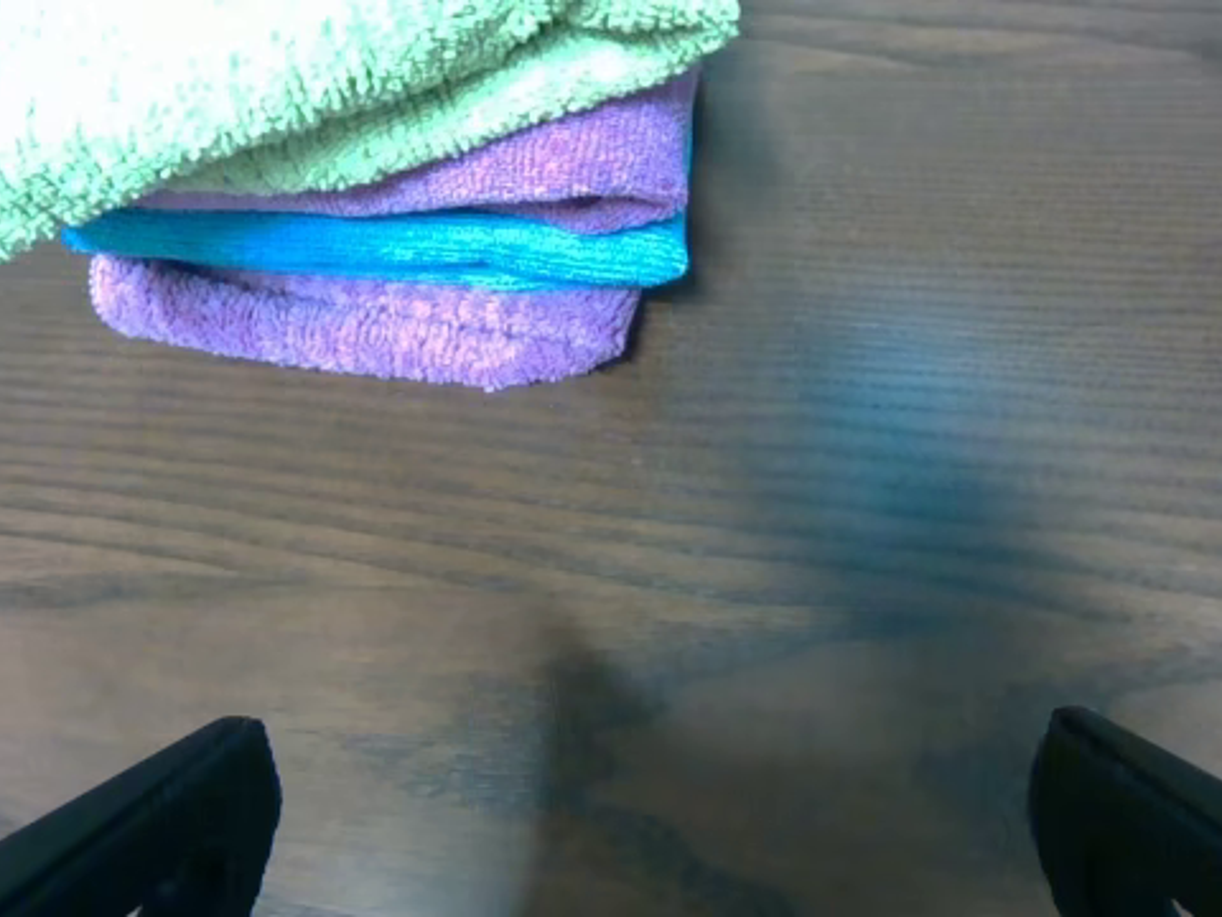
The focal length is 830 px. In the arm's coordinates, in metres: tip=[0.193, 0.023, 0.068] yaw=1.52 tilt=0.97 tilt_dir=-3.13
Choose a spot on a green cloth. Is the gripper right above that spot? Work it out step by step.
Green cloth: pixel (11, 113)
Going straight down, the gripper lands at: (663, 822)
Error right in the picture ≈ -0.104 m
Error up in the picture ≈ 0.100 m
Picture right, in the arm's axes = (cos(yaw), sin(yaw)) = (cos(1.52), sin(1.52)) = (0.051, 0.999)
Picture up, in the arm's axes = (-sin(yaw), cos(yaw)) = (-0.999, 0.051)
Move = error right · picture right + error up · picture up = -0.104 · (0.051, 0.999) + 0.100 · (-0.999, 0.051) = (-0.105, -0.099) m
Goal = tip + move = (0.193, 0.023) + (-0.105, -0.099) = (0.088, -0.076) m
Length of the move = √((-0.105)² + (-0.099)²) = 0.144 m
Lined up (within 0.02 m)? 0.144 ≥ 0.02, so no
